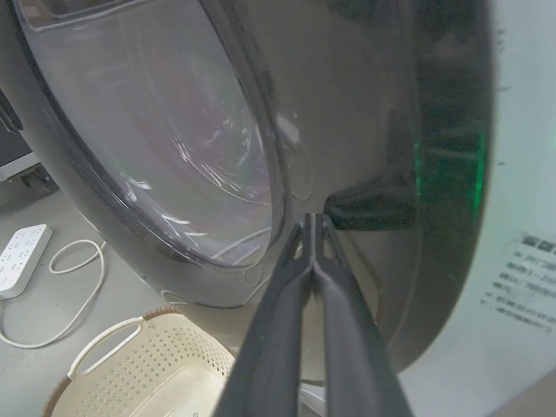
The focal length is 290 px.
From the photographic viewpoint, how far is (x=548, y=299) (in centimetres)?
9.8

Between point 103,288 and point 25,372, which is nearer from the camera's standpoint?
point 25,372

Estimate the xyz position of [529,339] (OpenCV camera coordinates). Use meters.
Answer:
(0.113, 0.059, 0.113)

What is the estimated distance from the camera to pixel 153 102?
258mm

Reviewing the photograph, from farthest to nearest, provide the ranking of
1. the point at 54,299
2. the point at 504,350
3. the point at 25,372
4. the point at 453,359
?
the point at 54,299 → the point at 25,372 → the point at 453,359 → the point at 504,350

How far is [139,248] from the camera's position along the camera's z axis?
0.357 meters

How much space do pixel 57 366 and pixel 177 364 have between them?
260 mm

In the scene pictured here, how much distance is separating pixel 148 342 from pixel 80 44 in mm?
443

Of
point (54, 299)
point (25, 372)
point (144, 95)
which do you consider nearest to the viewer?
point (144, 95)

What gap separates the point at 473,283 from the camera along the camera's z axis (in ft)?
0.379

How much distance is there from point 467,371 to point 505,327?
5.5cm

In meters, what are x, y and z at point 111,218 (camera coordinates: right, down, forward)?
(-0.202, 0.012, 0.364)

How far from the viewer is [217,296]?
0.942 ft

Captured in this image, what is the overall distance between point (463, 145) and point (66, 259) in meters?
0.992

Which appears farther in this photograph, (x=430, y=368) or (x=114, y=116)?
(x=114, y=116)

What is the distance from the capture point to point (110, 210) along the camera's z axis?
0.362 m

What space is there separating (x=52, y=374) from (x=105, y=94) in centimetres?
59.8

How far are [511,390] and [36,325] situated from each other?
0.875m

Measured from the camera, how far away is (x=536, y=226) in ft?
0.285

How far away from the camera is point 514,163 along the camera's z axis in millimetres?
81

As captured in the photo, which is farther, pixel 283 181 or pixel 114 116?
pixel 114 116

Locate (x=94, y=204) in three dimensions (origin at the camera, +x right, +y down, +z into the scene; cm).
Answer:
(-22.4, -0.5, 36.7)

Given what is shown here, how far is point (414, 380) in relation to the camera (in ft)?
0.637
